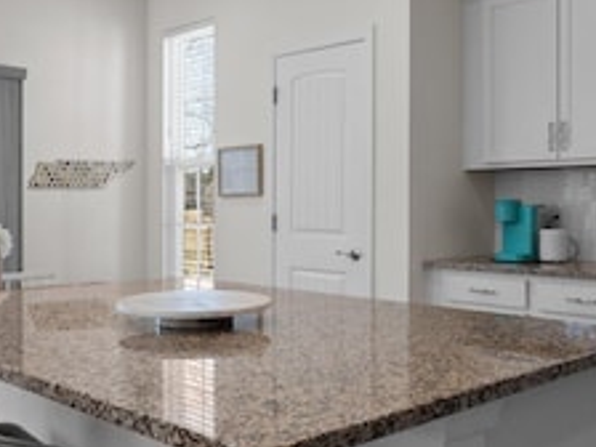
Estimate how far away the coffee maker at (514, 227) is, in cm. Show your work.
Opposite edges: (517, 199), (517, 263)
Actual span ≈ 31.9 cm
Span in the image = 263 - 199 = 64 px
Focal length ≈ 820 px
Distance = focal length * actual span / span in the image = 820 * 31.9 / 64 = 408.7 cm
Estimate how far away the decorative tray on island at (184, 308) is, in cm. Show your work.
Opposite edges: (116, 307), (268, 307)
Actual span ≈ 35.3 cm
Span in the image = 268 - 116 = 152 px
Distance = focal length * actual span / span in the image = 820 * 35.3 / 152 = 190.4 cm
